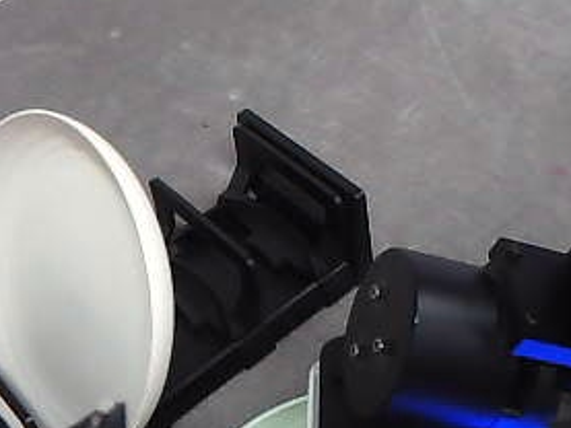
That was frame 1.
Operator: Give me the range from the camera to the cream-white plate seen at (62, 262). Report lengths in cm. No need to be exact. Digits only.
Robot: 55
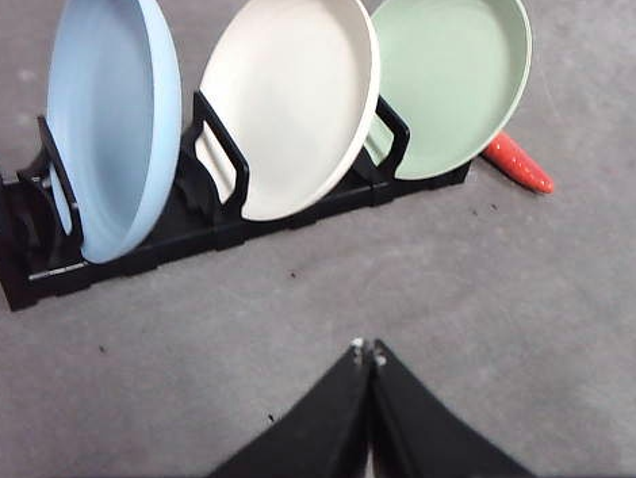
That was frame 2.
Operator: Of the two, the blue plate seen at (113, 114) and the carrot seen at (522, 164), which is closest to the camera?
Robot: blue plate
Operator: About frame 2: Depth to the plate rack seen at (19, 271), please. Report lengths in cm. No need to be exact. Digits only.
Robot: 43
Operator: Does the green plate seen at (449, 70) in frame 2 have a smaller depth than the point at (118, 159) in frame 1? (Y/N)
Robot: N
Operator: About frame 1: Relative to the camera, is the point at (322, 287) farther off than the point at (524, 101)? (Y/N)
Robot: N
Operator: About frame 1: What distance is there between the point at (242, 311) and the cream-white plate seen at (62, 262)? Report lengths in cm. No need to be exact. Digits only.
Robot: 11
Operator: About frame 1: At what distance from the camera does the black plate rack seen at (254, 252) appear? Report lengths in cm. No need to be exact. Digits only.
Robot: 62
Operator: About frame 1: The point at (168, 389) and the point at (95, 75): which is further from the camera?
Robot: point at (95, 75)
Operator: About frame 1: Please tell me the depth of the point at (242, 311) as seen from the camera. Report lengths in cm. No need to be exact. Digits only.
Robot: 59
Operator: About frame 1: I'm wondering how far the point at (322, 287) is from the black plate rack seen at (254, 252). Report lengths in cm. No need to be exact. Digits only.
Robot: 6
